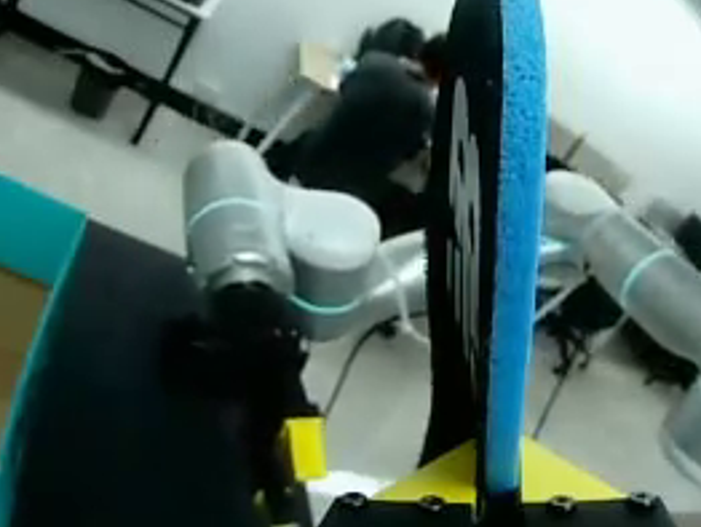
[INFO] camera range to the surface at column 86, row 62: 2.5 m
[INFO] depth at the surface at column 413, row 86: 2.1 m
[INFO] more remote of the surface at column 696, row 49 and the blue insole at column 507, row 271: the surface at column 696, row 49
[INFO] closer one (the surface at column 568, row 370, the surface at column 504, row 445): the surface at column 504, row 445
[INFO] measured depth of the surface at column 177, row 177: 2.8 m
[INFO] sensor-to-surface at column 244, row 52 distance: 3.0 m
[INFO] d(the blue insole at column 507, row 271, the surface at column 696, row 49): 4.2 m
